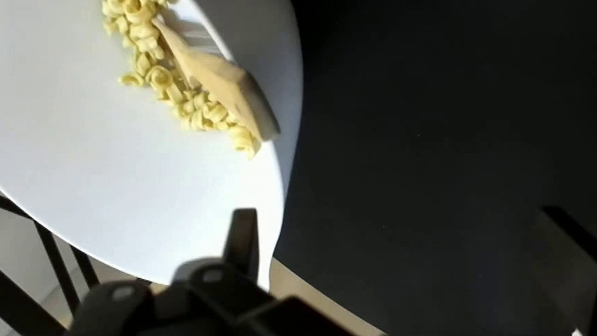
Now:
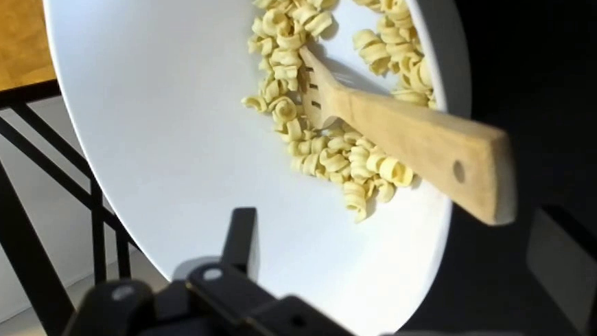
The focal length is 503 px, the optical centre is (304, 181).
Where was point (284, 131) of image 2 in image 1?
[166, 98]
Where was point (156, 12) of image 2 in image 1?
[2, 23]
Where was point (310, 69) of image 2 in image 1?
[164, 37]
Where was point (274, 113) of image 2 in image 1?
[152, 83]
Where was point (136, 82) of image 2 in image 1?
[9, 93]
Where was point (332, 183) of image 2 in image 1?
[220, 131]
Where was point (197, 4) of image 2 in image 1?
[41, 3]
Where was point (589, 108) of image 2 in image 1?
[399, 8]
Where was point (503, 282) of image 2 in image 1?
[387, 173]
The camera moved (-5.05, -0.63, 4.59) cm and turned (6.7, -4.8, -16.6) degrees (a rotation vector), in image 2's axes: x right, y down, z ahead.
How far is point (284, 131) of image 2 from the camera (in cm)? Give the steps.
Match in image 1: (166, 98)
Lens distortion: small
Corrected for the turn = (166, 98) rotated by (-6.7, 4.8, 16.6) degrees = (232, 129)
Parallax in x = 232 − 284 = -52 px
Pixels from centre = 232 − 304 = -72 px
Depth = (focal length × move right − pixels from centre × move ahead) ÷ parallax = (503 × (-5.05) − (-72) × 4.59) ÷ (-52) = (-2540.15 − (-330.48)) ÷ (-52) = -2209.67 ÷ (-52) = 42.5 cm
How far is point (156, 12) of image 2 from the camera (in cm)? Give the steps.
Match in image 1: (2, 23)
Lens distortion: small
Corrected for the turn = (2, 23) rotated by (-6.7, 4.8, 16.6) degrees = (110, 23)
Parallax in x = 110 − 156 = -46 px
Pixels from centre = 110 − 304 = -194 px
Depth = (focal length × move right − pixels from centre × move ahead) ÷ parallax = (503 × (-5.05) − (-194) × 4.59) ÷ (-46) = (-2540.15 − (-890.46)) ÷ (-46) = -1649.69 ÷ (-46) = 35.9 cm
